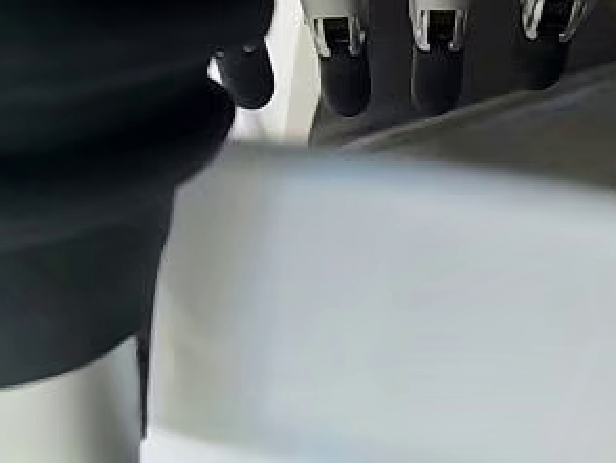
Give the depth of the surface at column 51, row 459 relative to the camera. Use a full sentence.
Seen from the camera, the surface at column 51, row 459 lies at a depth of 7.9 centimetres.
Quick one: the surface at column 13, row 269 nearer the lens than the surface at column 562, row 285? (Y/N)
Y
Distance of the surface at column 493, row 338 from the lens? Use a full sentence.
The photo places the surface at column 493, row 338 at a depth of 10.5 centimetres.
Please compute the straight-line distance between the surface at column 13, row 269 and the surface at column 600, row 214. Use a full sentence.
A straight line from the surface at column 13, row 269 to the surface at column 600, row 214 would be 8.1 centimetres long.
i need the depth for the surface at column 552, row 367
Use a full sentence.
From the lens, the surface at column 552, row 367 is about 10.5 centimetres away.
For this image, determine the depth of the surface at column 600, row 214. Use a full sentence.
The estimated depth of the surface at column 600, row 214 from the camera is 10.0 centimetres.
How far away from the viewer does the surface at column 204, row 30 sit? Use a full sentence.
The distance from the camera to the surface at column 204, row 30 is 6.3 centimetres.
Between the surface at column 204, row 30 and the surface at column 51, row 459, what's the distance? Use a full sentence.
The surface at column 51, row 459 lies at a distance from the surface at column 204, row 30 of about 5.1 centimetres.
